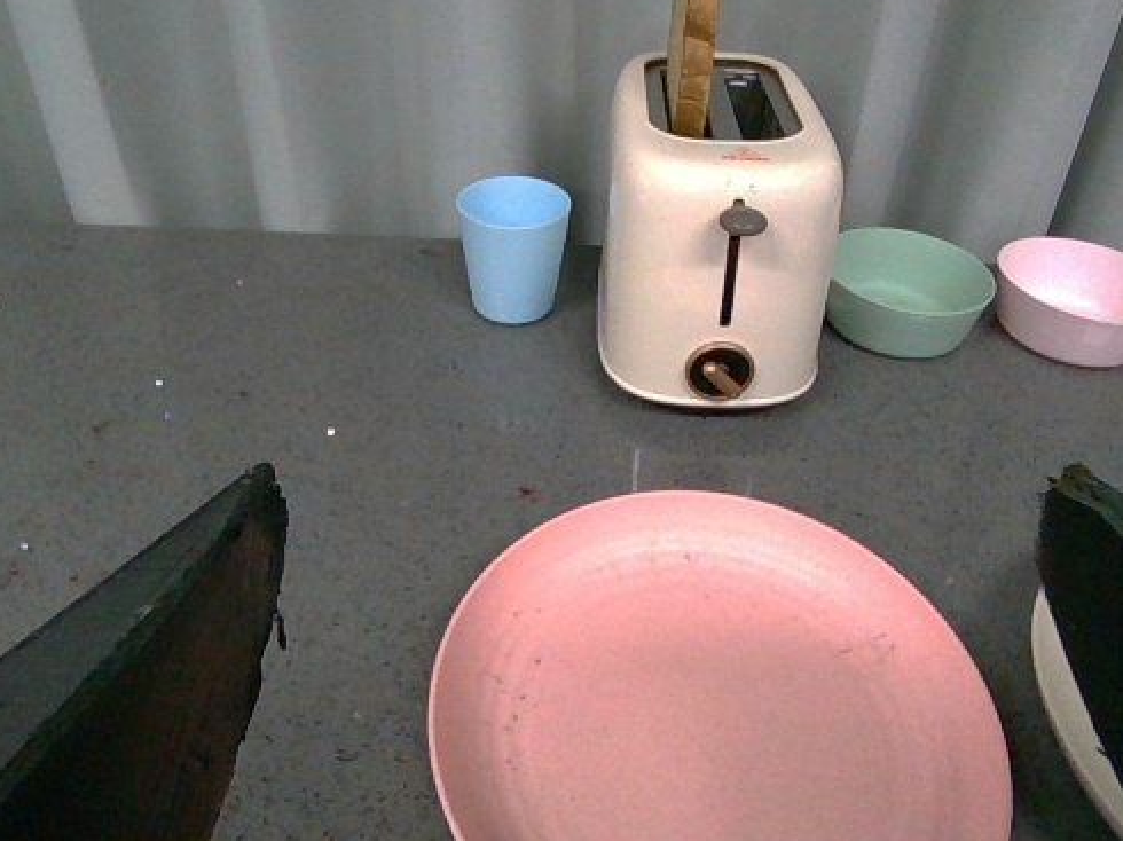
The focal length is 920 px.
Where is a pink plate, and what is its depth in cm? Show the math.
Location: (716, 679)
Endpoints: (434, 666), (975, 666)
Size in the image = 975 - 434 = 541 px
True size: about 23.0 cm
Distance = focal length * true size / size in the image = 920 * 23.0 / 541 = 39.1 cm
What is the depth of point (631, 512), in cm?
46.6
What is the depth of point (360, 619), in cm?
43.2
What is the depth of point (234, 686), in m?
0.086
